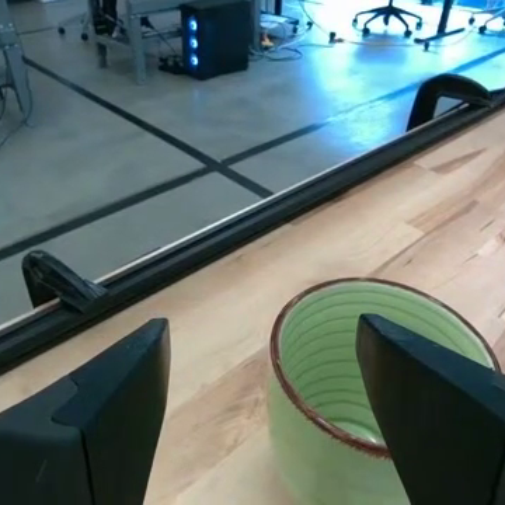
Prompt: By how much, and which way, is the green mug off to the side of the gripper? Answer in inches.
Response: Right by 1.2 inches

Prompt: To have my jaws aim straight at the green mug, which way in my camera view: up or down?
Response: Down

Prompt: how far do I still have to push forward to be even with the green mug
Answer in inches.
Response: 1.3 inches

